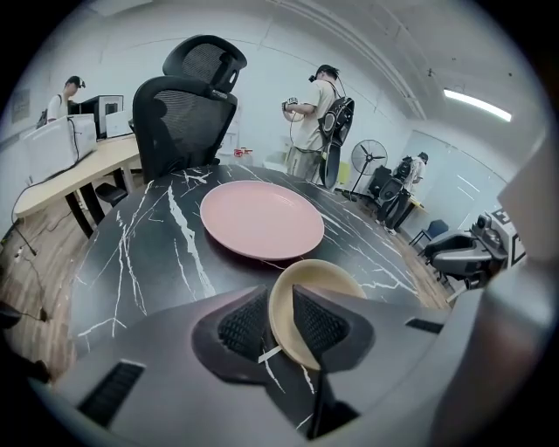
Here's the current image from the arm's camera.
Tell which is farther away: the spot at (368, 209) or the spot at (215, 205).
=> The spot at (368, 209) is further.
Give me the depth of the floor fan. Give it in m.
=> Somewhere near 2.41m.
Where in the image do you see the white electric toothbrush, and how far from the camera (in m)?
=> I can't find the white electric toothbrush in this picture.
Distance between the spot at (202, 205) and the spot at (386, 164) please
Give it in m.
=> The distance is about 4.25m.
